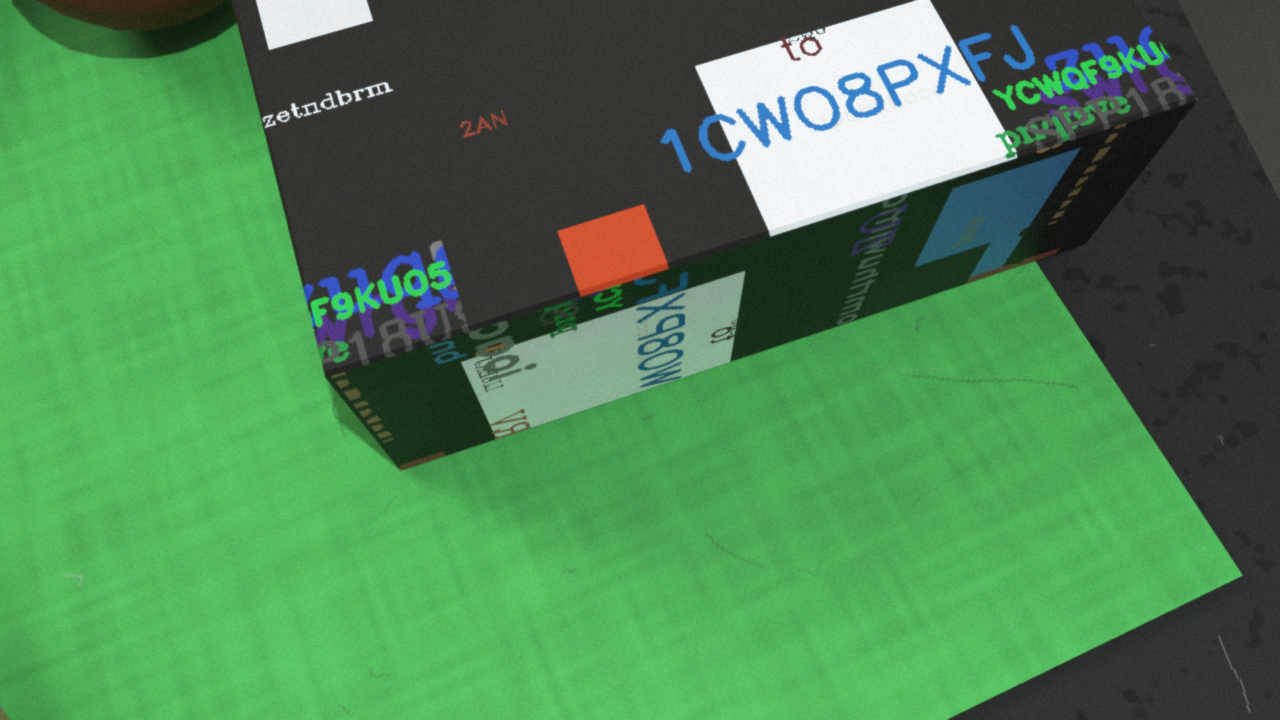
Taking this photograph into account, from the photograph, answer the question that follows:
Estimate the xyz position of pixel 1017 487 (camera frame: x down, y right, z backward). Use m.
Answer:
(0.027, 0.081, -0.225)

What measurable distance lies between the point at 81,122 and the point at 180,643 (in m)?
0.136

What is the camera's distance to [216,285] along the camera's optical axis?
246mm

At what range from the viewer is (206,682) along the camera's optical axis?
212mm

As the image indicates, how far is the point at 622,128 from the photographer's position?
193 millimetres

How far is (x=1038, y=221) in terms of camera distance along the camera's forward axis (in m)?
0.222

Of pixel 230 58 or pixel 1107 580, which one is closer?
pixel 1107 580

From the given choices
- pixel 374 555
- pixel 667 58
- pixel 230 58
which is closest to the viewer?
pixel 667 58

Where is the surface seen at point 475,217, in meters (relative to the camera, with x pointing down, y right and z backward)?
(-0.025, -0.029, -0.186)

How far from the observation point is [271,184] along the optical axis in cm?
25.7

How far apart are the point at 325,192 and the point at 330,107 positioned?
0.018 meters

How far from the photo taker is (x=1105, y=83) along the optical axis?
195mm

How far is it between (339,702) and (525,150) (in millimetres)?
116

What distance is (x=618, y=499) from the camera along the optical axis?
22.5 centimetres

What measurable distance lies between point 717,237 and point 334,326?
68 millimetres

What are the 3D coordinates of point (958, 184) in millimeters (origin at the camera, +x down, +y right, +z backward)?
(-32, 58, -192)

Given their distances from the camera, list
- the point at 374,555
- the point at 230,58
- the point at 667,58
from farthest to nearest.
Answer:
the point at 230,58
the point at 374,555
the point at 667,58

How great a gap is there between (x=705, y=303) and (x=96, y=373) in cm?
14.2

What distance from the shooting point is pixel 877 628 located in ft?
0.703

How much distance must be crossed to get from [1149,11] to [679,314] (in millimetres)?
168

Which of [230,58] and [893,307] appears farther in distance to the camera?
[230,58]

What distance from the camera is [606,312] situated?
0.625 feet

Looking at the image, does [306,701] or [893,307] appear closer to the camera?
[306,701]
